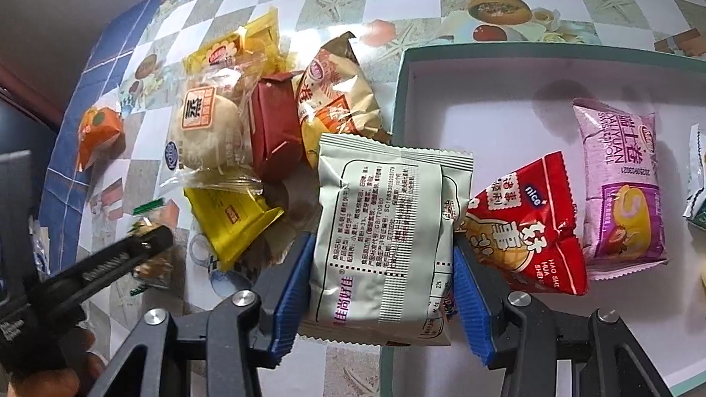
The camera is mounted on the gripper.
How much is the width of the pale grey-green snack bag at [387, 236]? Use a full sentence.
Answer:
The pale grey-green snack bag at [387, 236] is roughly 1.9 inches across.
Quick one: depth of the white box at [565, 56]? Use a full sentence.
Answer:
The distance between the lens and the white box at [565, 56] is 6.9 inches.
Which of the pale grey-green snack bag at [387, 236] and the red packet at [273, 129] is the camera farther from? Use a full sentence.
Answer:
As for the pale grey-green snack bag at [387, 236] and the red packet at [273, 129], the farther away is the red packet.
Is the red peanut bag at [530, 226] nearer the camera than the beige bag at [337, 99], or is it the reverse? Use a full sentence.
Answer:
Of the red peanut bag at [530, 226] and the beige bag at [337, 99], the lower depth value goes to the red peanut bag.
Of the pink roll packet at [626, 190] and the yellow packet at [230, 213], which has the smaller depth? Use a full sentence.
Answer:
Between the pink roll packet at [626, 190] and the yellow packet at [230, 213], the lens is nearest to the pink roll packet.
